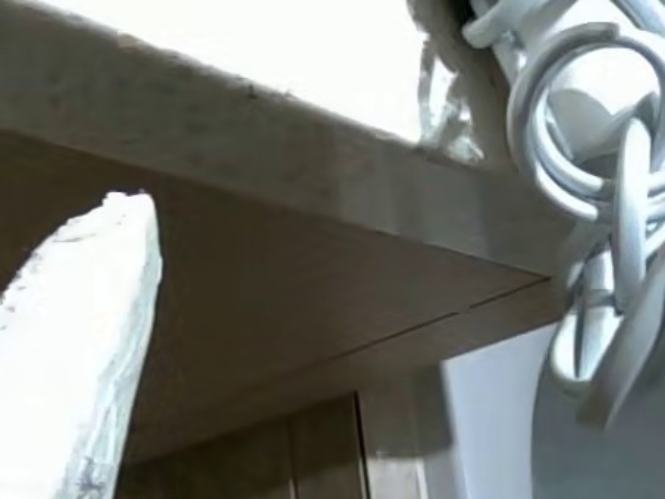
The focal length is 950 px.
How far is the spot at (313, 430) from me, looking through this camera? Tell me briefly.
About 564 millimetres from the camera.
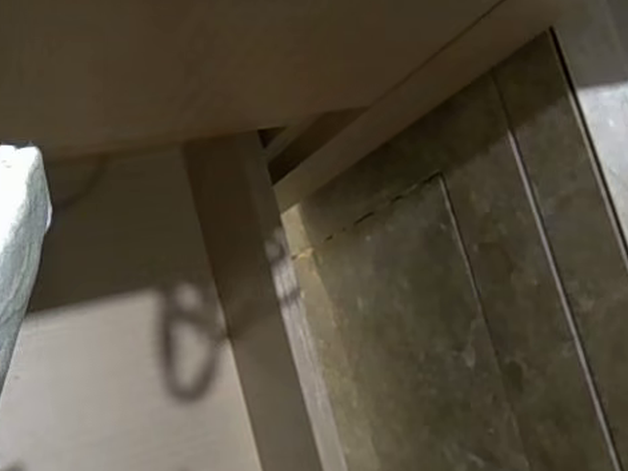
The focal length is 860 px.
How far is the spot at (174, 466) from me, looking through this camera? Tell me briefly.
About 679 millimetres from the camera.
